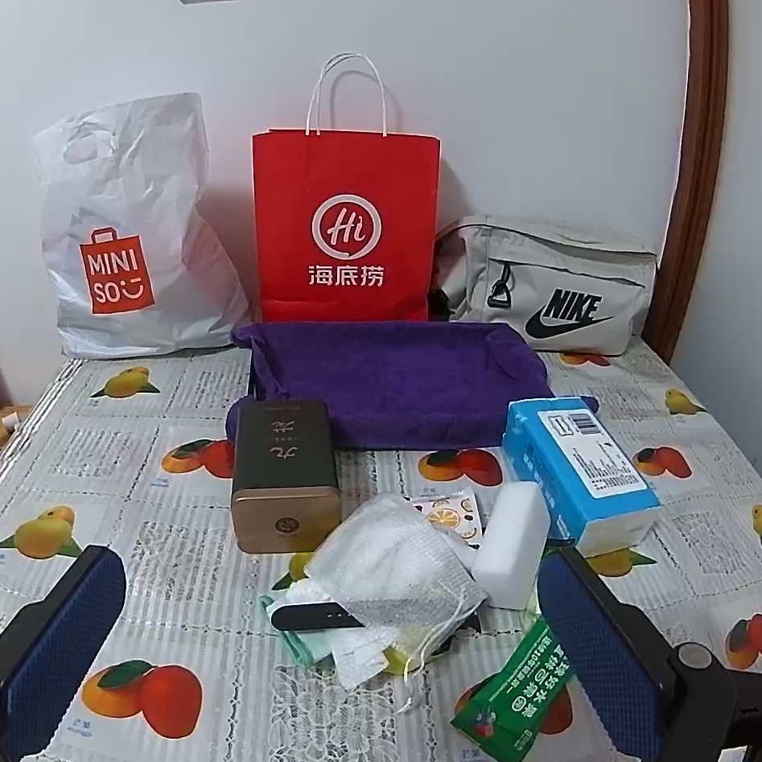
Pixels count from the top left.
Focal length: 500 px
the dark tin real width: 8 centimetres.
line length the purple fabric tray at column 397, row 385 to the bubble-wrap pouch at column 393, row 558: 28 centimetres.
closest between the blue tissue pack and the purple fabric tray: The blue tissue pack.
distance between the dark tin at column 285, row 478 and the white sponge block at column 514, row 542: 17 centimetres.
